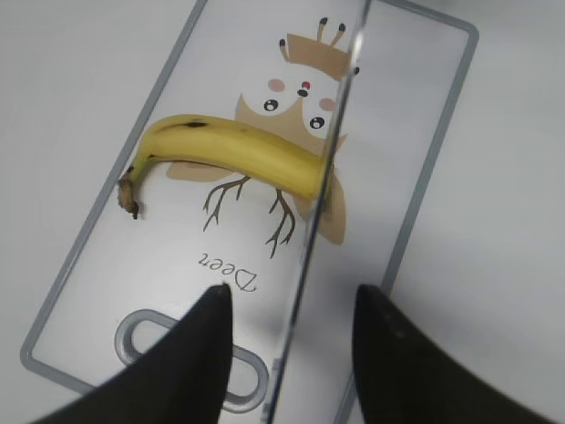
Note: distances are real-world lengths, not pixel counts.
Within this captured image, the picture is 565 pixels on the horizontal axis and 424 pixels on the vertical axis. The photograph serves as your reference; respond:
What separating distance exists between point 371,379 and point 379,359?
1.1cm

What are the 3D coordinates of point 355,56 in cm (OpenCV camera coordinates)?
(5.8, -12.3, 35.0)

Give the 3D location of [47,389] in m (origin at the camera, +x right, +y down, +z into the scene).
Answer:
(-0.163, 0.123, 0.319)

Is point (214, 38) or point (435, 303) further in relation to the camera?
point (214, 38)

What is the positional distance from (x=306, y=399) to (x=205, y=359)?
0.810 ft

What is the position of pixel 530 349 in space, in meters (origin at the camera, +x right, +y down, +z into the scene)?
(0.174, 0.096, 0.320)

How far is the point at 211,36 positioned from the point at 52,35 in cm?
12.9

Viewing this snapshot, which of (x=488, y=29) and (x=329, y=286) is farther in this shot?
(x=488, y=29)

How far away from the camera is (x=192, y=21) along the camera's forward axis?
357 millimetres

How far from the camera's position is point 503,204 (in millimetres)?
335

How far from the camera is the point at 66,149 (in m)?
0.34

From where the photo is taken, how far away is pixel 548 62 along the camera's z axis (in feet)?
1.15

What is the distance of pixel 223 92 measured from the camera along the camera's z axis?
1.141 feet

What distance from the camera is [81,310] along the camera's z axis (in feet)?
1.06

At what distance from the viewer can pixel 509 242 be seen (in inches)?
13.03

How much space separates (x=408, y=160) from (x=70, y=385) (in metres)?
0.29

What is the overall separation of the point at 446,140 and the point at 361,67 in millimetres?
88

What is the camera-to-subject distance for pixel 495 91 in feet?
1.14

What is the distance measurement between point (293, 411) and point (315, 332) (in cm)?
5.4

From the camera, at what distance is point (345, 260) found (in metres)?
0.33
